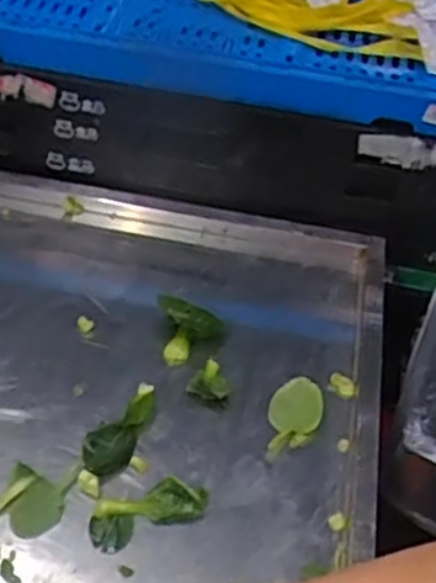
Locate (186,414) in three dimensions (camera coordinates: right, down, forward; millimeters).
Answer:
(-27, 104, 669)

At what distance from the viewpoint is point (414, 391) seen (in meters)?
0.707

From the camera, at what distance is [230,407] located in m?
0.677

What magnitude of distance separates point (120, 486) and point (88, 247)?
324 mm

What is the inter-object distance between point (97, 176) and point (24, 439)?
29.2cm

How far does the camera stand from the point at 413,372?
72.2cm

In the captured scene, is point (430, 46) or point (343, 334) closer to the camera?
point (430, 46)

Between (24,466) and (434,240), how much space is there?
448mm

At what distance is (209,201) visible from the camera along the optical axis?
799 millimetres

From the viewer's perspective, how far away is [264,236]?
0.797m

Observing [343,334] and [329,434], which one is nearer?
[329,434]

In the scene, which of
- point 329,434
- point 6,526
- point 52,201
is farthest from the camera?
point 52,201

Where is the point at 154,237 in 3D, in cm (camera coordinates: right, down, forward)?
(-6.6, -5.6, 81.4)

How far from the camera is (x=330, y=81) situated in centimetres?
69.9

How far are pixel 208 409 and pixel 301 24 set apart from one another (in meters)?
0.367

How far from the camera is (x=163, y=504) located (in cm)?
60.5

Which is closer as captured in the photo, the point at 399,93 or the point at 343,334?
the point at 399,93

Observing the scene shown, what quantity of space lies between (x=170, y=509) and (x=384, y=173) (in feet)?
1.197

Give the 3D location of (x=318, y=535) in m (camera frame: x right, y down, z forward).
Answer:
(0.076, 0.185, 0.608)

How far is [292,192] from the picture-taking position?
776mm

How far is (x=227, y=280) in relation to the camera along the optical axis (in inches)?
34.04

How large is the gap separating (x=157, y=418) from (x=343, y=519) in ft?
0.548

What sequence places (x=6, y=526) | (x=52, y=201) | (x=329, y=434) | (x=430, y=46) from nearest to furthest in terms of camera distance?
1. (x=6, y=526)
2. (x=329, y=434)
3. (x=430, y=46)
4. (x=52, y=201)
